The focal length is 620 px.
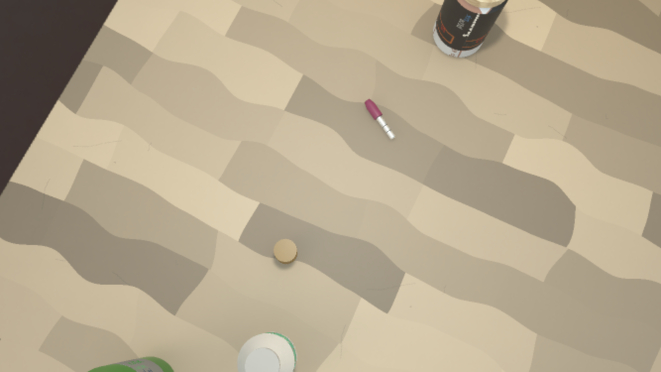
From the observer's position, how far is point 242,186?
696mm

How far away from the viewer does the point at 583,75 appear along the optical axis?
2.409 ft

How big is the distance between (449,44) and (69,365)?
54.4 centimetres

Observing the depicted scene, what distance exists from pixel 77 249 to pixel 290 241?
0.775 ft

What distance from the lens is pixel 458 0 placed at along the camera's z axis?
2.062 feet

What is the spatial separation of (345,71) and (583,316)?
1.260 feet

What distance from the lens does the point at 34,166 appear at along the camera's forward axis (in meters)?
0.695

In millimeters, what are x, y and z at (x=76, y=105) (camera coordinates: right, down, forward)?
(-291, -92, 711)

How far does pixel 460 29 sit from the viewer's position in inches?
26.24

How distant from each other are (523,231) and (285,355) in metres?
0.308

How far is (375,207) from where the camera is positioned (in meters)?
0.694

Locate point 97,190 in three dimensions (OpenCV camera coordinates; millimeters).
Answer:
(-260, 6, 690)

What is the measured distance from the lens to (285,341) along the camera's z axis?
0.577 meters

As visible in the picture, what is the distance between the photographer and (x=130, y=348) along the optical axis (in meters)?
0.655
